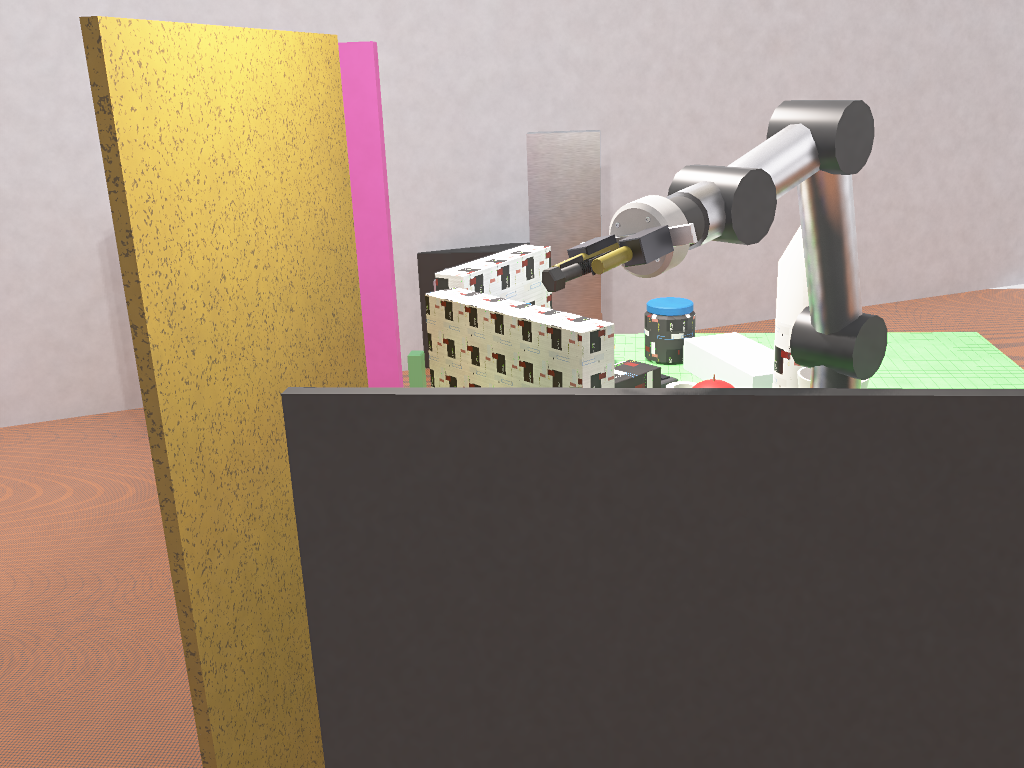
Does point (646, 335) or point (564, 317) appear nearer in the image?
point (564, 317)

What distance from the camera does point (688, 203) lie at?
0.91 meters

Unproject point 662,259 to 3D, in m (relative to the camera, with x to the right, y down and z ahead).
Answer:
(0.134, -0.111, 0.871)

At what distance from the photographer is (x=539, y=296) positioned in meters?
1.72

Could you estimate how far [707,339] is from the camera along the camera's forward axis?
64.27 inches

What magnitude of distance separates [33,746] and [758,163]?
1969 millimetres

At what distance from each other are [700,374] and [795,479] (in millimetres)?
725

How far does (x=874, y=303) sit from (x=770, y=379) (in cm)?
432.8

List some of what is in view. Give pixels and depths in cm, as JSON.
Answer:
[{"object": "jar", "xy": [668, 329], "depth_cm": 165.8}]

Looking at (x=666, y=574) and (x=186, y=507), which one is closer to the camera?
(x=666, y=574)

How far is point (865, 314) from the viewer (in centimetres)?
109.4

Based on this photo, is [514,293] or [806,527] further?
[514,293]

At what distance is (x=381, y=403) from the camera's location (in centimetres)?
91.1

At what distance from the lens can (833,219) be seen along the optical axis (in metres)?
1.03

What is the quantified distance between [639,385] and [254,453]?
1.837ft

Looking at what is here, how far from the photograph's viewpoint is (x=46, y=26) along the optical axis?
371.1 cm

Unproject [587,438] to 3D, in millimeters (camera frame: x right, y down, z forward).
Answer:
(69, 50, 897)

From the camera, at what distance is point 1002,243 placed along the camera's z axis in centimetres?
563.1
